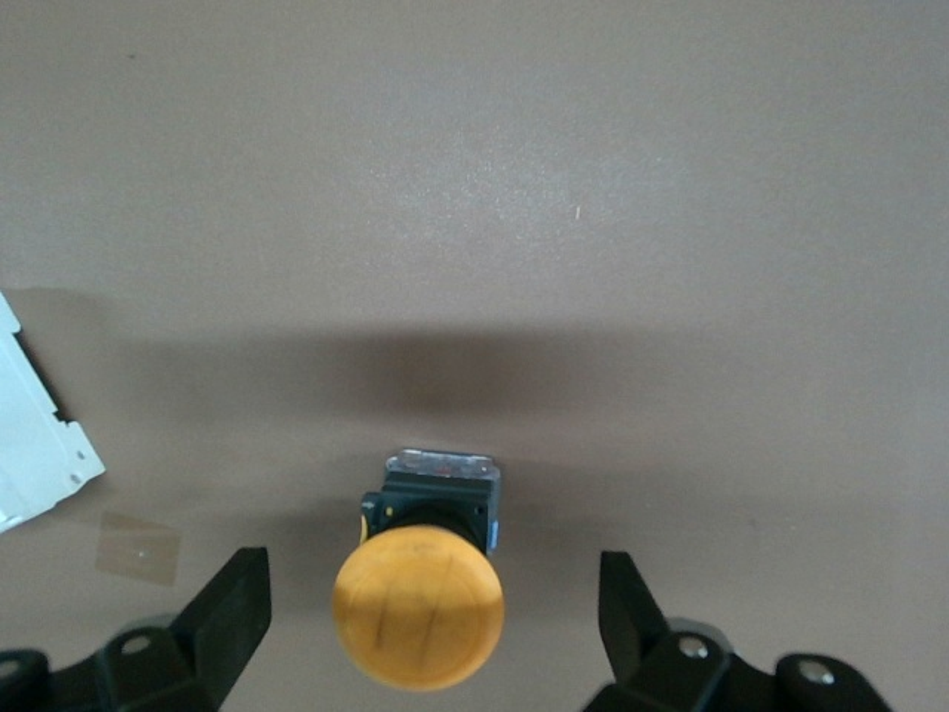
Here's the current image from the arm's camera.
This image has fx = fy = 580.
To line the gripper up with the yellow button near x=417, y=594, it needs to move 0.1 inches to the left.
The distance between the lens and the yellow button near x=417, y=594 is 4.9 inches.
